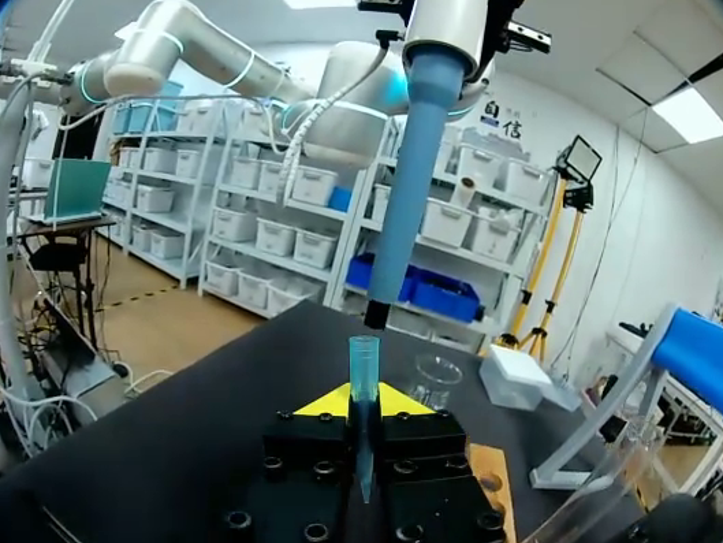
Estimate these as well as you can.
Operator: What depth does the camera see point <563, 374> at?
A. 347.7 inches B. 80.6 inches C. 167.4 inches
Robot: B
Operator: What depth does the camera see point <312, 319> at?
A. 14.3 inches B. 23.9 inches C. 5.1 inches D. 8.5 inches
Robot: B
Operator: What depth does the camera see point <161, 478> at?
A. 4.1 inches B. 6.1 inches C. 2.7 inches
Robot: B
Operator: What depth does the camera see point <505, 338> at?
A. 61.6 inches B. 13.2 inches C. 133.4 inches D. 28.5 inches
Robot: A
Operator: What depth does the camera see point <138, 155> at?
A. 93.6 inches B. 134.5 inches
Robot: A
